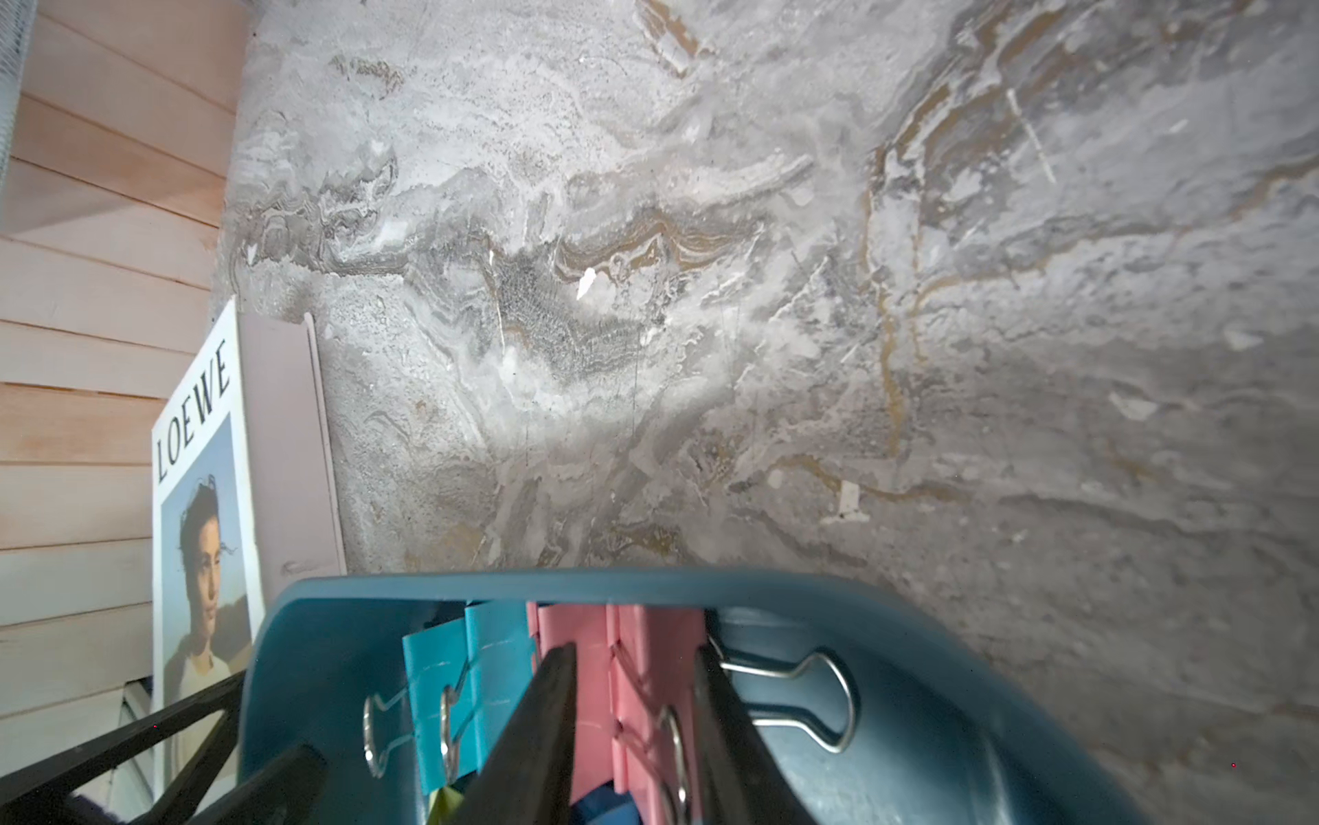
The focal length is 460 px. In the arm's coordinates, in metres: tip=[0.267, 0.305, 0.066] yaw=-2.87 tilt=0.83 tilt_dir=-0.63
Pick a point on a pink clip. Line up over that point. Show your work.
Pink clip: pixel (657, 637)
Spot straight below the gripper: (733, 615)
Offset right in the picture ≈ -0.012 m
Offset up in the picture ≈ -0.002 m
Picture right, in the arm's axes = (cos(yaw), sin(yaw)) = (cos(-2.87), sin(-2.87)) = (-0.963, -0.268)
Picture up, in the arm's axes = (-sin(yaw), cos(yaw)) = (0.268, -0.963)
Move = offset right * picture right + offset up * picture up = -0.012 * (-0.963, -0.268) + (-0.002) * (0.268, -0.963) = (0.011, 0.005) m
Target = tip + move = (0.267, 0.305) + (0.011, 0.005) = (0.278, 0.310) m
Length of the move = sqrt(0.011^2 + 0.005^2) = 0.012 m
Lined up before the move (within 0.02 m)? 0.012 < 0.02, so yes
